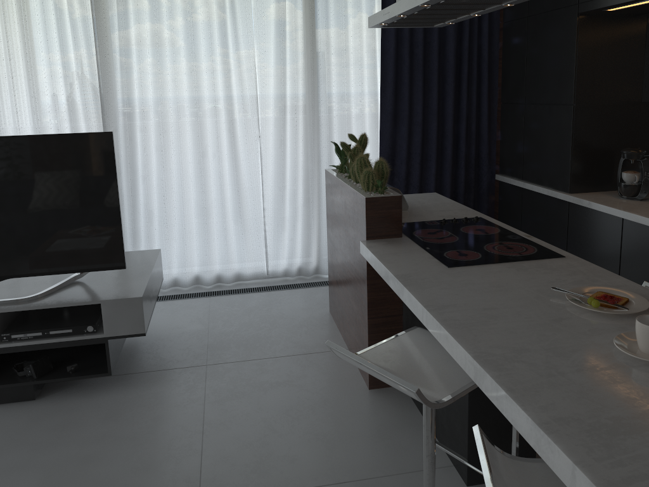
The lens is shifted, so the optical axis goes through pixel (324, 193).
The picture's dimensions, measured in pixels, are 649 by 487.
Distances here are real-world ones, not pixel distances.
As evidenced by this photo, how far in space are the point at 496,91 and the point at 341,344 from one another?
7.91 ft

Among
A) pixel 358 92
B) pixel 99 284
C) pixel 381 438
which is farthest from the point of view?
pixel 358 92

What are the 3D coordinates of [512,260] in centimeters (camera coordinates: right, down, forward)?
(75, 27, 223)

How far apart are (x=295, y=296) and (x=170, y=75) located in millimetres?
1835

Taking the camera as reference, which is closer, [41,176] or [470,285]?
[470,285]

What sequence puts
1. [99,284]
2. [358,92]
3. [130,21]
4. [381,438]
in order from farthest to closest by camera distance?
[358,92] → [130,21] → [99,284] → [381,438]

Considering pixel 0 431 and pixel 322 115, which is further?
pixel 322 115

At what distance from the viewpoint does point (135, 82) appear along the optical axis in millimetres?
4012

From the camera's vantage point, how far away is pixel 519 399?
4.09 feet

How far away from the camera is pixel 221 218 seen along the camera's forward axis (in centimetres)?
424

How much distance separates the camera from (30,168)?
107 inches

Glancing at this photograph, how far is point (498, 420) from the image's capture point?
2.04 m

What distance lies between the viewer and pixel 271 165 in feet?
14.1

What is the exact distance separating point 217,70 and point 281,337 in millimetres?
1971

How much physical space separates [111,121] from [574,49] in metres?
3.12

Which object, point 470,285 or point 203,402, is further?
point 203,402

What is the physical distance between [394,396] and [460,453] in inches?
23.9

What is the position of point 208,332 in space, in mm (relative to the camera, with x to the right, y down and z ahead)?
(-720, 865, 3483)

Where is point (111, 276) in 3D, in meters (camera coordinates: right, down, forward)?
(-1.16, 0.45, 3.03)

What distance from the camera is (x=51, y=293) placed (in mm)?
2793

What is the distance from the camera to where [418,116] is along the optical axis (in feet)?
14.2

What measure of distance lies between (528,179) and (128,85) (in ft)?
9.59

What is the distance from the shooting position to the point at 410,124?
14.2 ft
